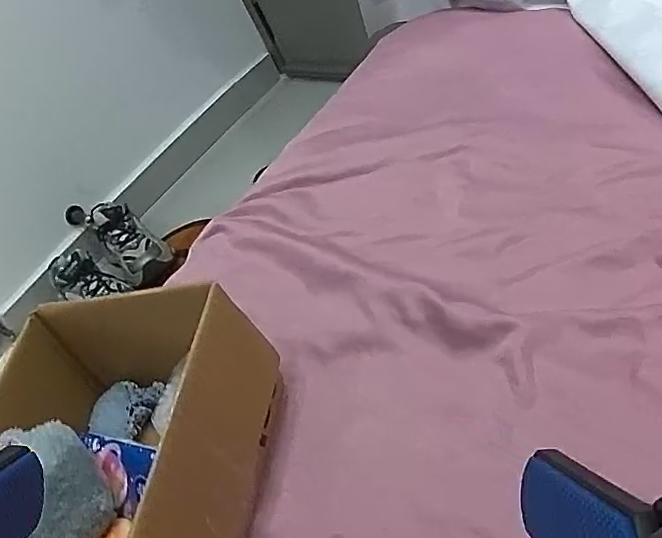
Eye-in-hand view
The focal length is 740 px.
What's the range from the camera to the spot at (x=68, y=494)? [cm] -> 37.9 centimeters
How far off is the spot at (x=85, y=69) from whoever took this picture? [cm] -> 146.7 centimeters
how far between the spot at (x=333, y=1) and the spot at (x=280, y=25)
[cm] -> 21.2 centimeters
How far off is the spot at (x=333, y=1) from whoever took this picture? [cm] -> 155.3 centimeters
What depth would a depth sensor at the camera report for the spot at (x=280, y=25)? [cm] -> 172.2 centimeters
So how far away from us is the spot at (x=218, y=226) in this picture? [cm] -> 61.9 centimeters
